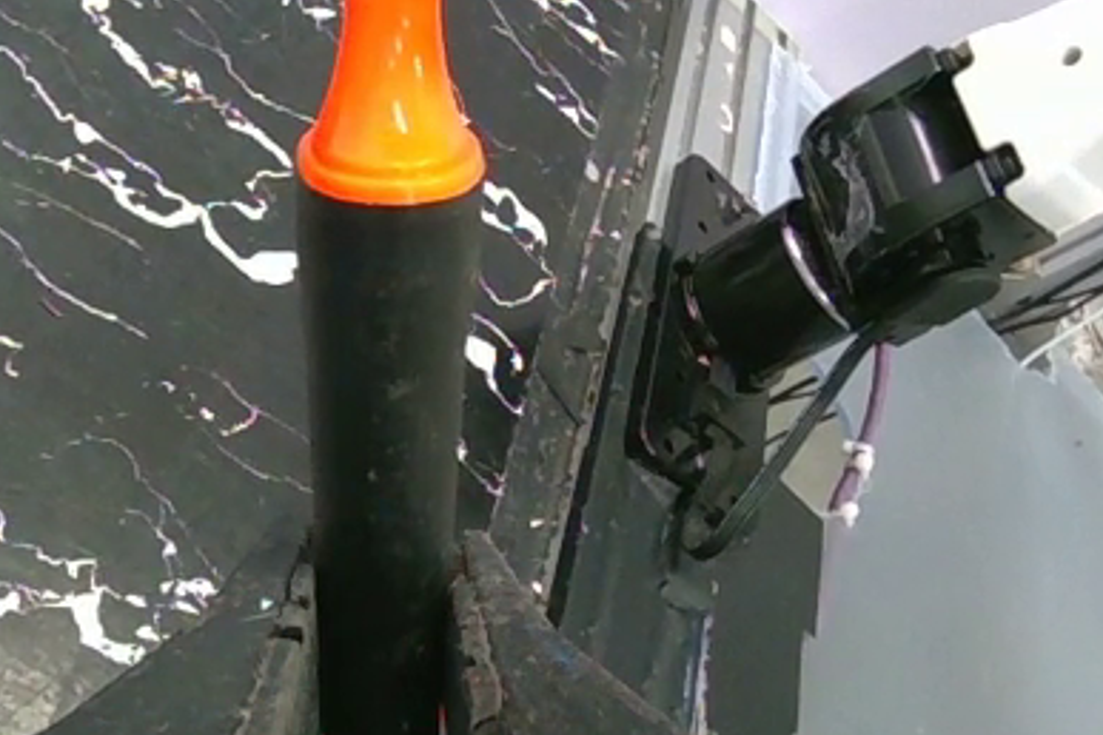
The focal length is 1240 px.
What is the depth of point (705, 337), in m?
0.520
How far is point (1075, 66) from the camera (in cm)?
40.9
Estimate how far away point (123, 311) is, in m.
0.348
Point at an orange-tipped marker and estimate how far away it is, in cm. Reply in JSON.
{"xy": [386, 149], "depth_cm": 10.0}
